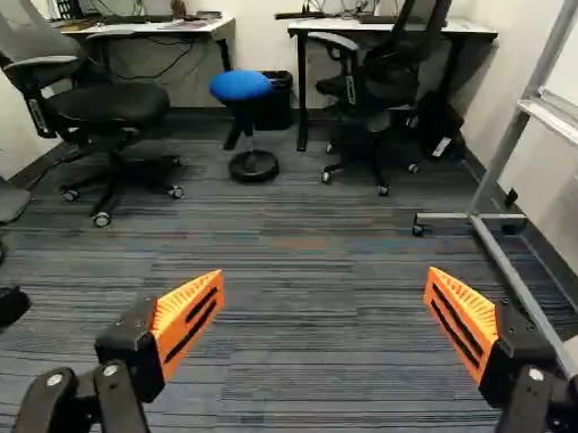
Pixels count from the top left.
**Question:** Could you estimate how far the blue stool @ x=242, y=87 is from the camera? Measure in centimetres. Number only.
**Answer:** 135.5

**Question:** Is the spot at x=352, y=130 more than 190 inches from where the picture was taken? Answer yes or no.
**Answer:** no

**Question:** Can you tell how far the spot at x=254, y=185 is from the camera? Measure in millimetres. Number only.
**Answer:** 1726

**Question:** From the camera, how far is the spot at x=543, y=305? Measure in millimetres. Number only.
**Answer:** 957

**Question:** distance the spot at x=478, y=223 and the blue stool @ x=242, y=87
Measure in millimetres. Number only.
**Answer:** 1308

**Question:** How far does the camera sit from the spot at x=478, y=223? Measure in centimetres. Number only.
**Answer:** 117.2

